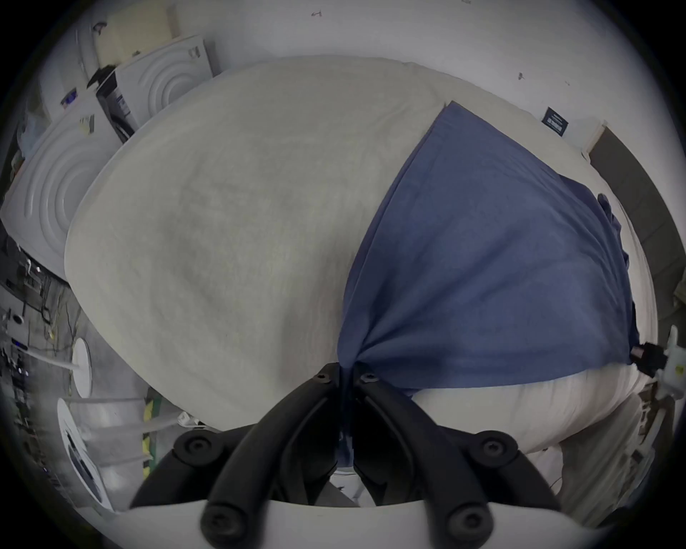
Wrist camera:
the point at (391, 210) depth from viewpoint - 15 cm
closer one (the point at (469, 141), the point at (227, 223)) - the point at (227, 223)
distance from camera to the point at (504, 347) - 12 cm
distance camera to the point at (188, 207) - 16 cm
